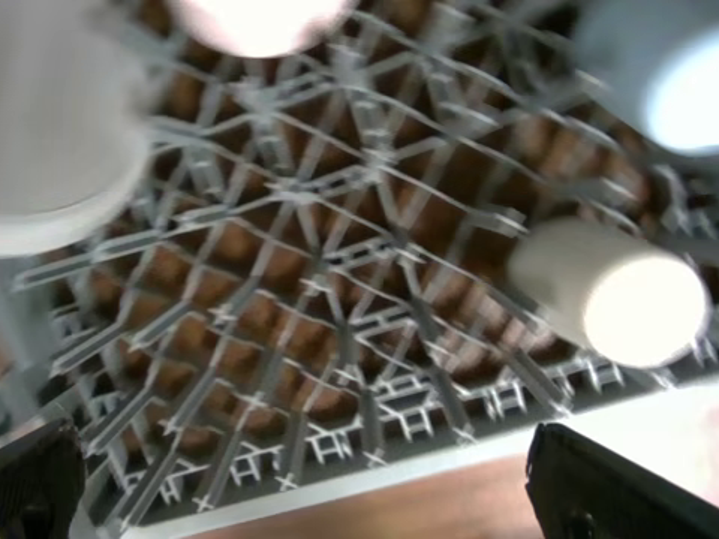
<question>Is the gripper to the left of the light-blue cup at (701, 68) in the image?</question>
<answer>Yep.</answer>
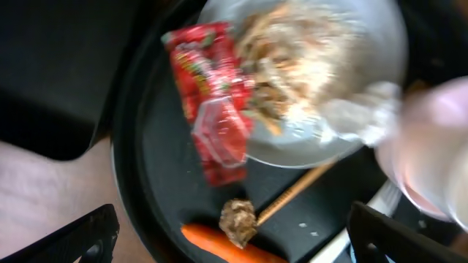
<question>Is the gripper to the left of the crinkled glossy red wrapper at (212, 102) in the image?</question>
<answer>Nope.</answer>
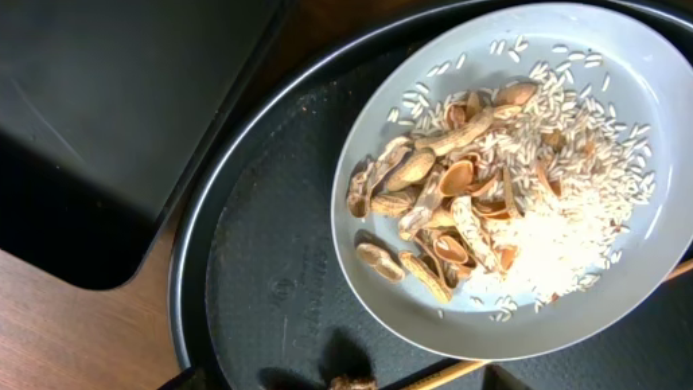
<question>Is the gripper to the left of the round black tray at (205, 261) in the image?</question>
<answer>Nope.</answer>
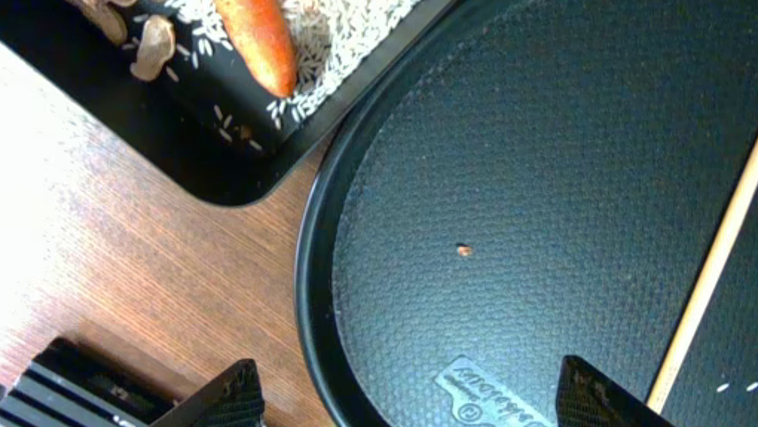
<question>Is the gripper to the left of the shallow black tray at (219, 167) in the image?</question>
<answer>Nope.</answer>
